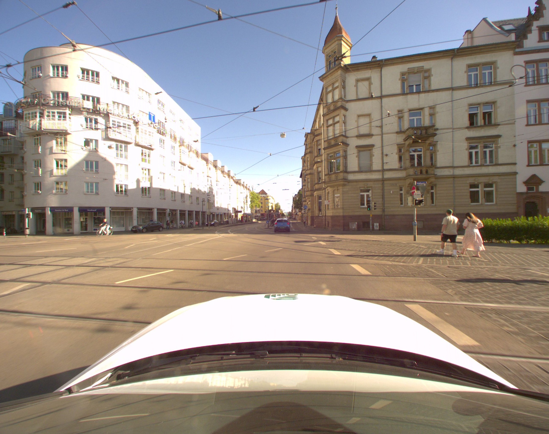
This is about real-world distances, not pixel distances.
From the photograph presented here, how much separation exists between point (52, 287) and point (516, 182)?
32.7 metres

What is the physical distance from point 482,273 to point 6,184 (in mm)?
57445

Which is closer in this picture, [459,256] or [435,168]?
[459,256]

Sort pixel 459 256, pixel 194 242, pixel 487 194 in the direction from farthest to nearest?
pixel 487 194
pixel 194 242
pixel 459 256

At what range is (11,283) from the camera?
6.03 metres

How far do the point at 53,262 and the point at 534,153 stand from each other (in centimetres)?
3692

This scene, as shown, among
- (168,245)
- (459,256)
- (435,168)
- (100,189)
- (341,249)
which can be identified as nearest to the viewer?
(459,256)

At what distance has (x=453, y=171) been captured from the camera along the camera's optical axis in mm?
20578

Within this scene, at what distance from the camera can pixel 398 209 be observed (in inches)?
847

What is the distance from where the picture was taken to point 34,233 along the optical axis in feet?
85.9

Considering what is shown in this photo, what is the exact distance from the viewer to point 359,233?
798 inches

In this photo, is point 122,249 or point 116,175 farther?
point 116,175

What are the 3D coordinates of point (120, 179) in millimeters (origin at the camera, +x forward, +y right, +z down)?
(28042, -21560, -4845)

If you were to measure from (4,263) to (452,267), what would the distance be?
694 inches

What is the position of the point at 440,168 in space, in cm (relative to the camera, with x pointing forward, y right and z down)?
(2074, 1641, -473)

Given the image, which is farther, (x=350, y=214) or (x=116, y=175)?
(x=116, y=175)

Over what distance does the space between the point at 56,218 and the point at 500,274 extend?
45.1m

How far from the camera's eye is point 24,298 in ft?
16.0

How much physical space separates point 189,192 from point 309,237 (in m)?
34.5

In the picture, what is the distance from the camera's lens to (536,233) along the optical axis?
35.0ft

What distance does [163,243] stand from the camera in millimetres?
14281

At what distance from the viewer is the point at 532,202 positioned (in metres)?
19.8

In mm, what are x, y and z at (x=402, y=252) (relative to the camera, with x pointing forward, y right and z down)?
(9384, 5650, 1635)
